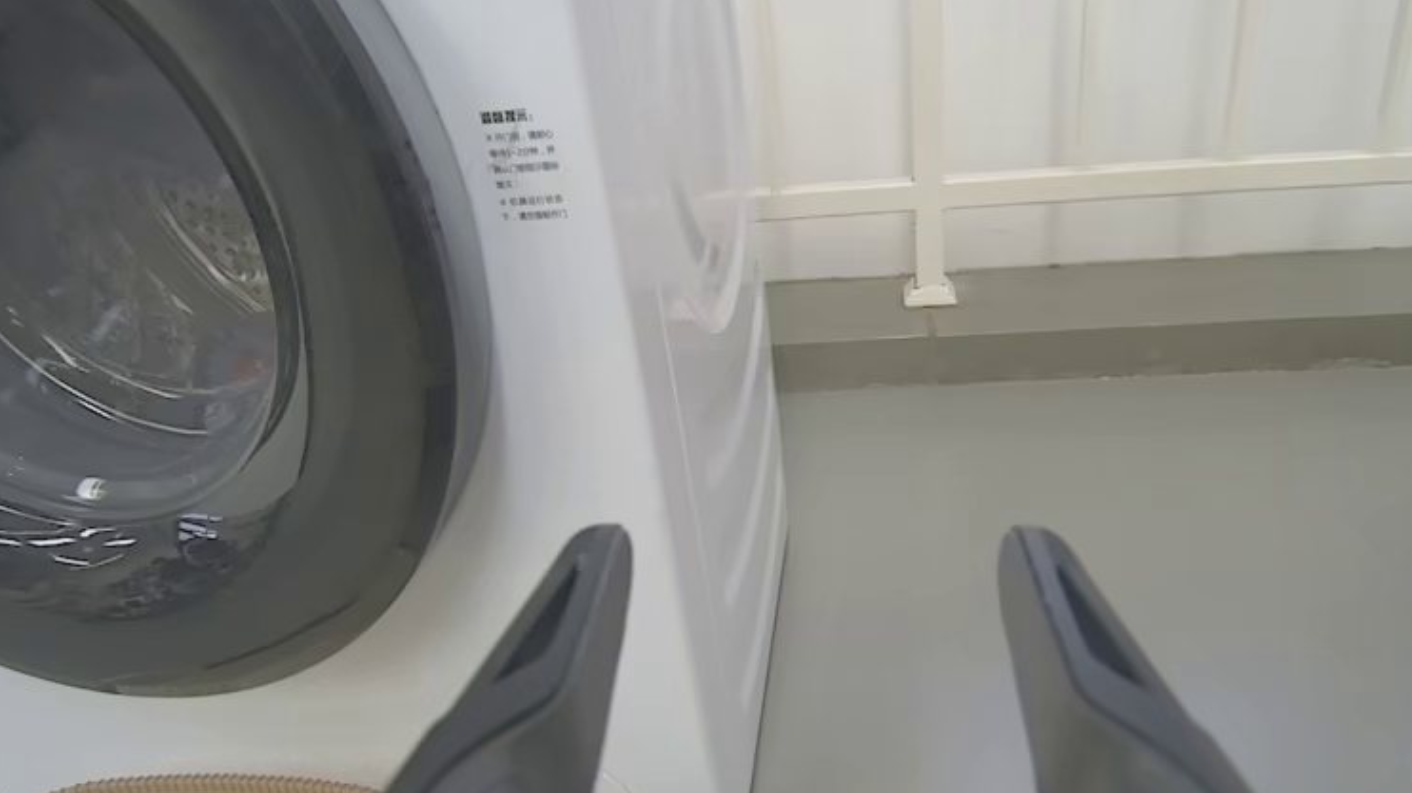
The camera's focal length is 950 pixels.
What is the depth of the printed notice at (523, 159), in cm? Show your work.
True span: about 4.5 cm
Edge pixels: (516, 109), (533, 222)
Span in pixels = sqrt((533 - 516)^2 + (222 - 109)^2) = 114 px
Distance = focal length * true span / span in pixels = 950 * 4.5 / 114 = 37.5 cm
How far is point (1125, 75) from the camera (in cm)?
118.0
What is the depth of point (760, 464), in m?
0.713
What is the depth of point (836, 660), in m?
0.778
